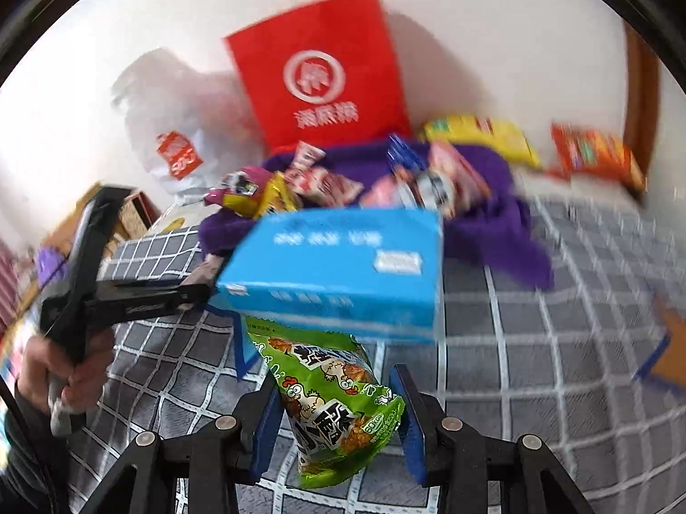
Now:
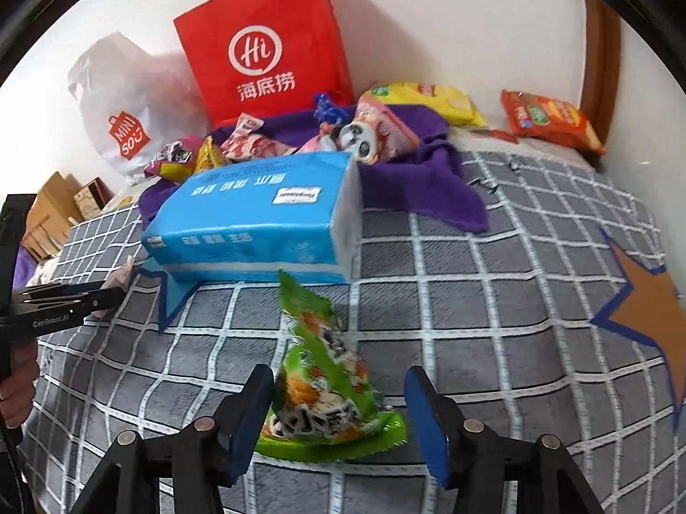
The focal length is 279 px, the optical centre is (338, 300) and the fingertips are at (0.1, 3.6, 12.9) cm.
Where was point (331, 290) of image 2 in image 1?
[419, 349]
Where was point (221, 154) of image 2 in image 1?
[288, 188]
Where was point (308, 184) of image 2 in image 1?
[406, 249]
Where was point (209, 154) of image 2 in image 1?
[280, 190]
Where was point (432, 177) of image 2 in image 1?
[507, 236]
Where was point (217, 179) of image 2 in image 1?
[302, 227]
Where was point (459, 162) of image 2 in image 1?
[528, 216]
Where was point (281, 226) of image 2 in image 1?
[387, 296]
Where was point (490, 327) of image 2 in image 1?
[555, 385]
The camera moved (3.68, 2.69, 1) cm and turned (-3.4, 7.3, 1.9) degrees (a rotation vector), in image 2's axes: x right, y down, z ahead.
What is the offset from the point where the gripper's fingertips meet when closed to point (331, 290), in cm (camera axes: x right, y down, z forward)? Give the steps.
Match in image 1: (419, 349)
Lens distortion: too large to triangulate
Estimated depth ≈ 17.7 cm
Right of the camera = (x - centre x) × depth / focal length = (331 - 338) × 17.7 / 279 = -0.4 cm
Down from the camera = (y - centre y) × depth / focal length = (290 - 300) × 17.7 / 279 = -0.6 cm
Offset = (right, down, depth) - fingertips = (-0.4, -0.6, 17.7) - (0.1, 3.6, 12.9) = (-0.5, -4.2, 4.8) cm
Is that point where the fingertips would close? no
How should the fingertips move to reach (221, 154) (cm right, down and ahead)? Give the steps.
Match in image 1: (288, 188)
Lens distortion: too large to triangulate
Estimated depth ≈ 24.7 cm
Right of the camera ≈ -12.5 cm
Down from the camera ≈ -15.5 cm
Offset = (right, down, depth) - fingertips = (-12.5, -15.5, 24.7) - (0.1, 3.6, 12.9) = (-12.6, -19.1, 11.8) cm
Is that point where the fingertips would close? no
